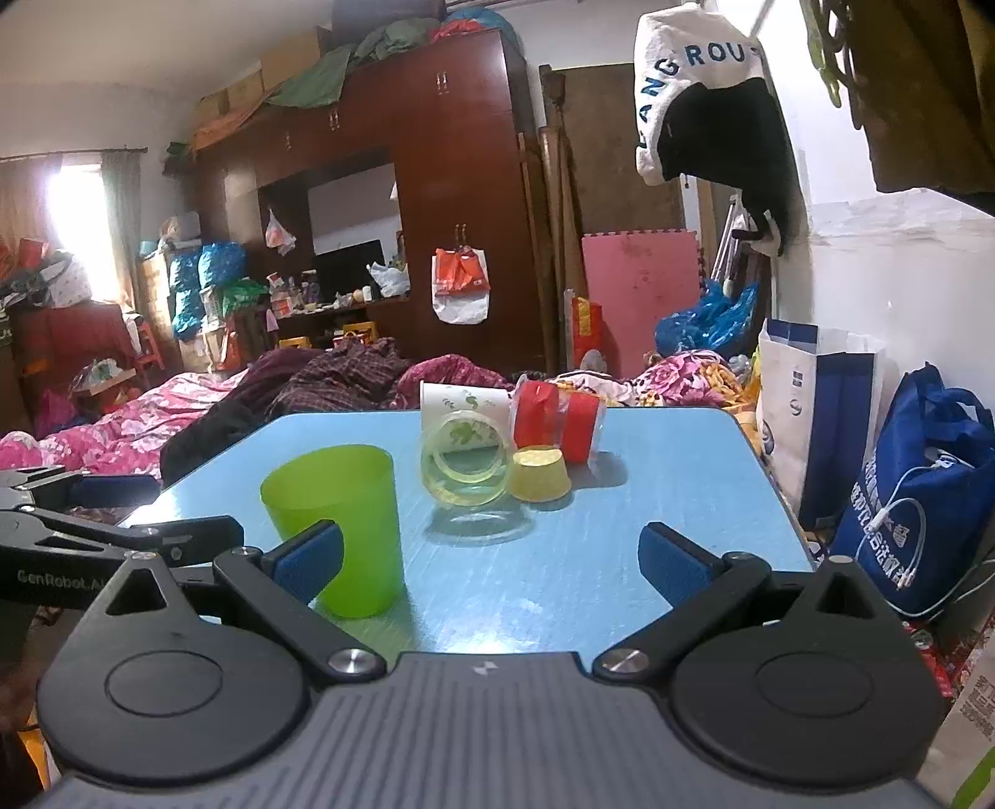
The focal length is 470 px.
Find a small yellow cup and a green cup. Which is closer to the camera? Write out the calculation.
Small yellow cup: at (540, 473), depth ≈ 33.5 cm
Green cup: at (367, 536), depth ≈ 22.2 cm
Comparison: 22.2 < 33.5
Closer: green cup
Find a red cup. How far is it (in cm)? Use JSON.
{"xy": [559, 417], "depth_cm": 36.4}
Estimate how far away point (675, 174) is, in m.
1.132
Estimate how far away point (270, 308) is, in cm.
306.1
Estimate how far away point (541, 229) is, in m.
2.525
